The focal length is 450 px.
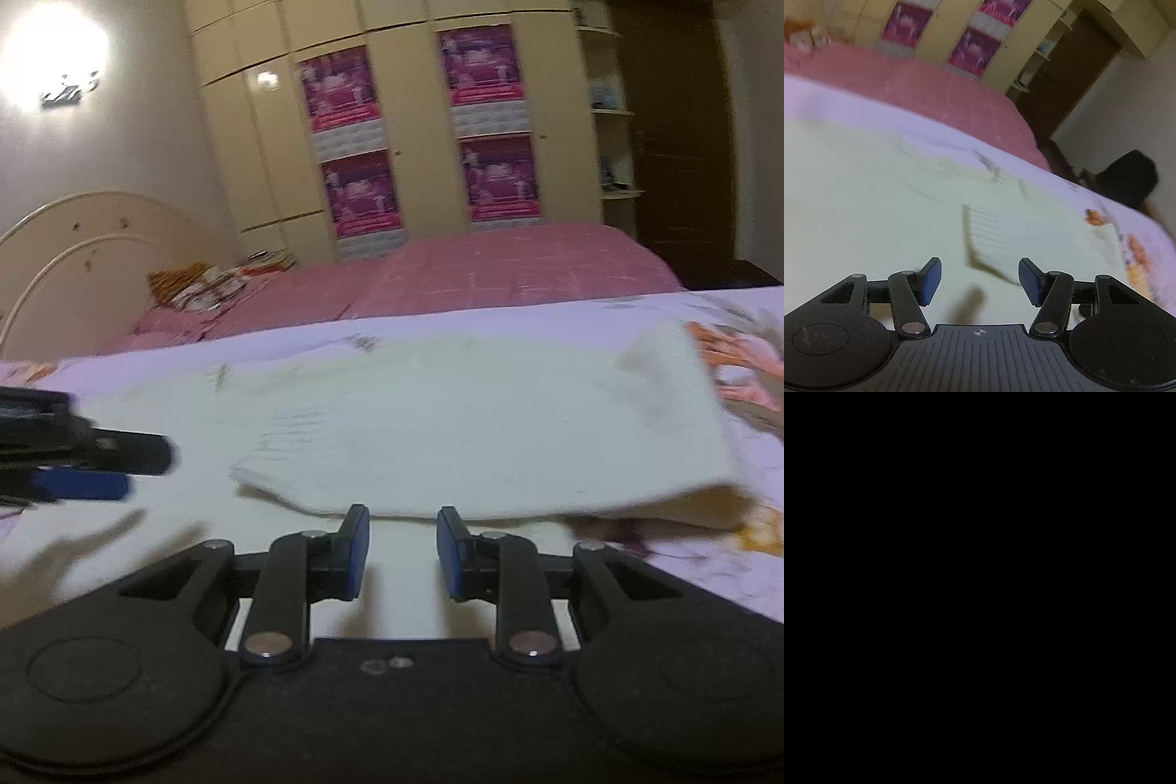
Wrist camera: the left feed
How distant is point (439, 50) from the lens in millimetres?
1796

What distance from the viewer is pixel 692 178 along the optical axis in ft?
7.30

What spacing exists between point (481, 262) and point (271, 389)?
1226 millimetres

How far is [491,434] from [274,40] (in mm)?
2620

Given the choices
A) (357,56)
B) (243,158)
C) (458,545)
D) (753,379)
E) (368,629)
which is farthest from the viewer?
(243,158)

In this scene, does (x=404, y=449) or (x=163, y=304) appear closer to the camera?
(x=404, y=449)

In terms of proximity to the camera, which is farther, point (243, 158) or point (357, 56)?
point (243, 158)

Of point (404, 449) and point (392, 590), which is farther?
point (404, 449)

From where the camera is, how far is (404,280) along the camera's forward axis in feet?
4.57

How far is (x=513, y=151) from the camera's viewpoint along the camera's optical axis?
204.5 centimetres

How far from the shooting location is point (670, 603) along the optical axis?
0.06 metres

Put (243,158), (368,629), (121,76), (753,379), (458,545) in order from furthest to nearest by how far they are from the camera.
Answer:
1. (243,158)
2. (121,76)
3. (753,379)
4. (368,629)
5. (458,545)

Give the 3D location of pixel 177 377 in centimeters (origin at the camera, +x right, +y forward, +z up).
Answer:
(-21.2, 40.9, 1.6)

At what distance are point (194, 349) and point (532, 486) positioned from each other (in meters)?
0.40

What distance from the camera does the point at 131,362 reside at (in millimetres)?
488

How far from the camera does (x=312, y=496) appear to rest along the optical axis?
0.762 ft

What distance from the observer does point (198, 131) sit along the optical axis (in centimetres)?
205.1

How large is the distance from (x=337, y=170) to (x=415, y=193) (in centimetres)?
45.0

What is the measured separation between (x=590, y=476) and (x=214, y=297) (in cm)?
180.9

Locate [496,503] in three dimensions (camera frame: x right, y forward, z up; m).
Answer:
(0.049, 0.203, -0.052)

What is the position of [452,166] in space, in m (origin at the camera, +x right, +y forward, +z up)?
(0.314, 2.140, 1.188)

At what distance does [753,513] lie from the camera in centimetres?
15.4

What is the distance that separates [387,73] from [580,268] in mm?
1561
